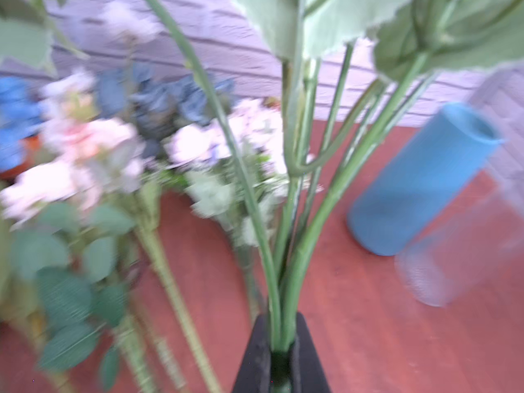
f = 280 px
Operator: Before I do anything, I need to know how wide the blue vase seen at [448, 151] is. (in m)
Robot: About 0.086m
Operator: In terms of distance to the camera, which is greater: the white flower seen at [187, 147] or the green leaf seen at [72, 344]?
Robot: The white flower
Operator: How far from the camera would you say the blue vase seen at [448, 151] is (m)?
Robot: About 0.311m
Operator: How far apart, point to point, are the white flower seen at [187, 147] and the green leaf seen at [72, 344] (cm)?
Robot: About 18.5cm
